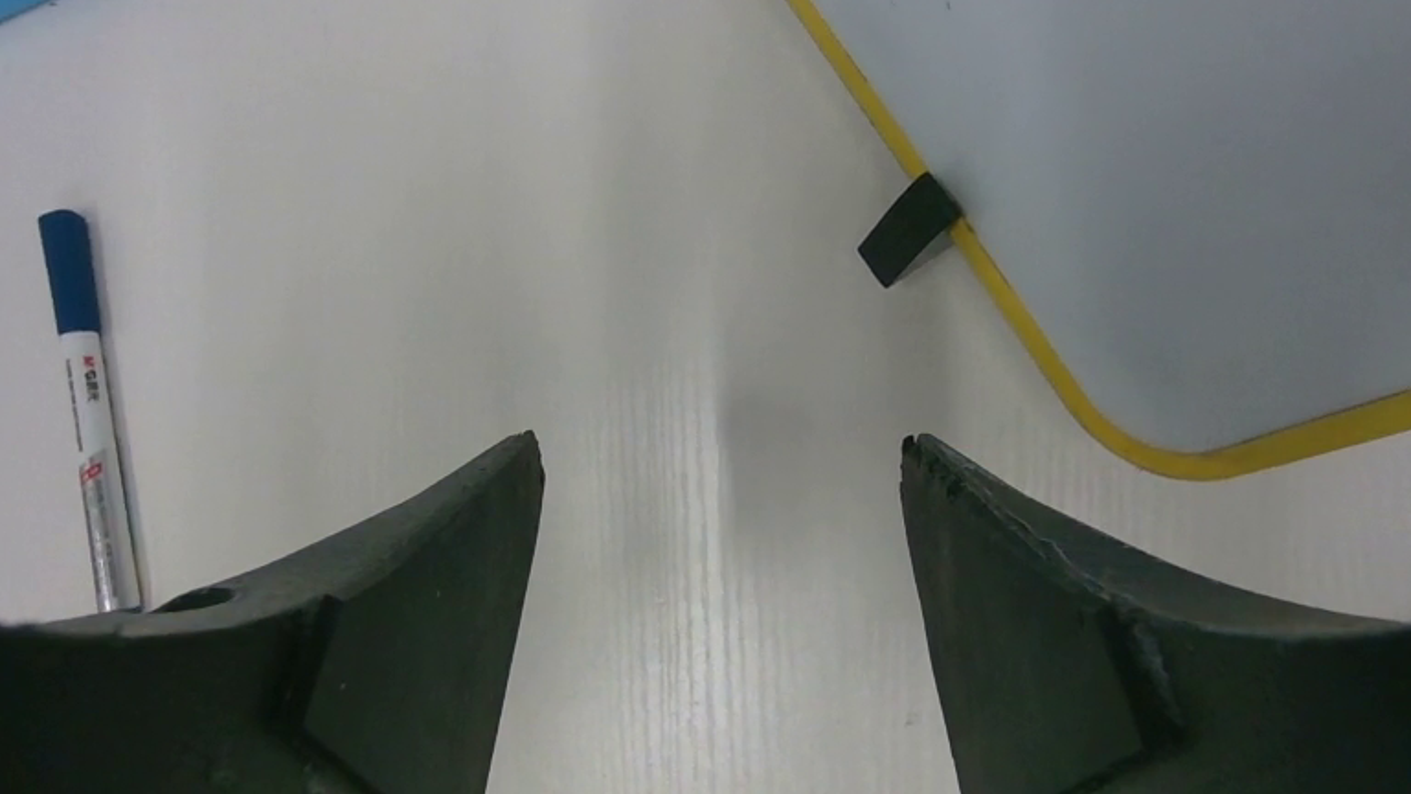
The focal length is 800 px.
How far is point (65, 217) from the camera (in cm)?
26.4
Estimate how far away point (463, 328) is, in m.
0.24
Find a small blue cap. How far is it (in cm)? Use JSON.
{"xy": [63, 226], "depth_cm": 26.3}
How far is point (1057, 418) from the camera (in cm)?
20.3
